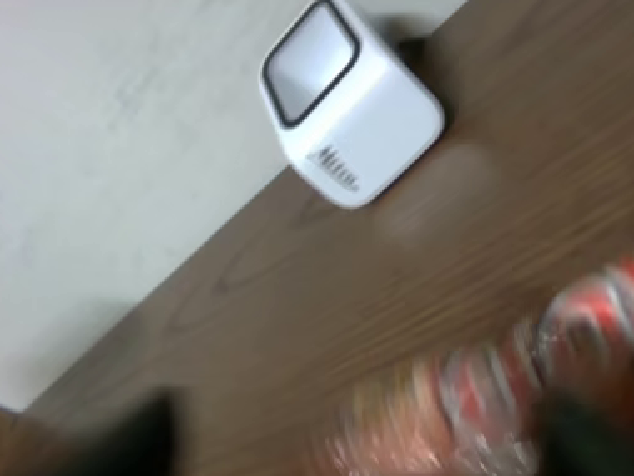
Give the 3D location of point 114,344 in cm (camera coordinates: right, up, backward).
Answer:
(-22.6, -11.9, -62.8)

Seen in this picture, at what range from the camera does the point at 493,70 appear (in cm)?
30.8

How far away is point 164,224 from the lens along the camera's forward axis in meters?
0.582

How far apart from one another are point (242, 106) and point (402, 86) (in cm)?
21.4

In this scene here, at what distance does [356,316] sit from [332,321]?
2.0 centimetres

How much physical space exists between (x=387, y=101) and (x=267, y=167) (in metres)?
0.233

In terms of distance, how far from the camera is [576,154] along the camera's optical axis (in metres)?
0.218

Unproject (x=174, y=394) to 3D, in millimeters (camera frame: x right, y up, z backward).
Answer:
(-105, -116, -414)

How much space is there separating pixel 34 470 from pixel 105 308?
7.32 inches

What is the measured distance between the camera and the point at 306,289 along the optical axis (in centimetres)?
34.2

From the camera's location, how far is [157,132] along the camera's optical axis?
0.504 m

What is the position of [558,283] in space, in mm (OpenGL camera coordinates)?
(87, -16, -190)

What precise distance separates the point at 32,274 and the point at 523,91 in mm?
591

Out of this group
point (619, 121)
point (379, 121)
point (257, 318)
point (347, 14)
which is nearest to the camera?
point (619, 121)

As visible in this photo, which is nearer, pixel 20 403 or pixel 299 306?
pixel 299 306

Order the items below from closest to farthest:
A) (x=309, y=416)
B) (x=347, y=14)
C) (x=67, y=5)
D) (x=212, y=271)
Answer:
1. (x=309, y=416)
2. (x=347, y=14)
3. (x=67, y=5)
4. (x=212, y=271)

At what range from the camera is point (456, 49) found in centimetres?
36.1

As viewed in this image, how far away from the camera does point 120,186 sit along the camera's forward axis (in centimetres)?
55.2

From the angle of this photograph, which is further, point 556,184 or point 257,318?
point 257,318

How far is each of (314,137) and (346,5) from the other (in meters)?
0.090

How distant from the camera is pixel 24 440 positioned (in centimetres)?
71.3

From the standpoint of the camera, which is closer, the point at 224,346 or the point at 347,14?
the point at 347,14

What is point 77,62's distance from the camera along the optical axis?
46.4cm
